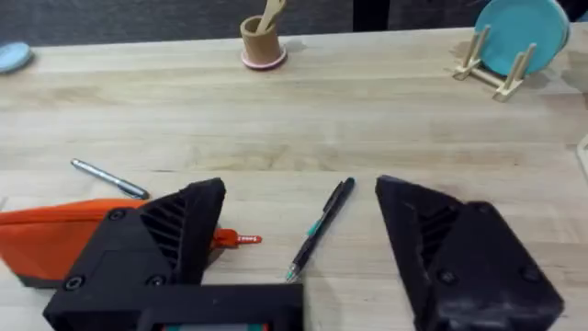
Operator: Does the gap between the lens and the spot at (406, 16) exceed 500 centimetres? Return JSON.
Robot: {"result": false}
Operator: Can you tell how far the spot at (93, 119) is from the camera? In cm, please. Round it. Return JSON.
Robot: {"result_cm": 54}
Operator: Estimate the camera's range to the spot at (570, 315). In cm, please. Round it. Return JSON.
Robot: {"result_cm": 31}
